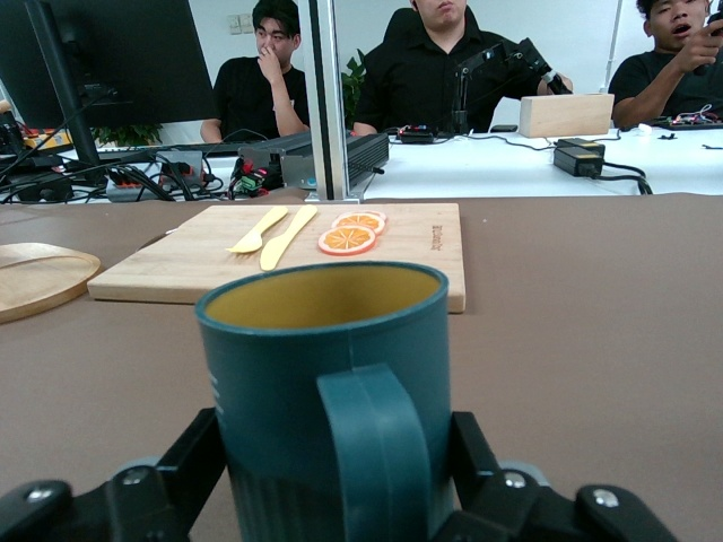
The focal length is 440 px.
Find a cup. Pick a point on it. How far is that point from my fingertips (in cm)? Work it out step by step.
Where the fingertips would meet: at (337, 441), depth ≈ 16.4 cm
Cup: at (328, 355), depth ≈ 10.7 cm
Forward = object depth − fingertip depth = 10.7 − 16.4 = -5.7 cm
Right of the fingertips ≈ 0.1 cm
Down from the fingertips ≈ -4.3 cm
Distance = √(forward² + right² + down²) = √((-5.7)² + 0.1² + (-4.3)²) = 7.1 cm
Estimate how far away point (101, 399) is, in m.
0.266
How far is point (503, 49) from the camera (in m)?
1.401
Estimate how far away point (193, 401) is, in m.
0.259
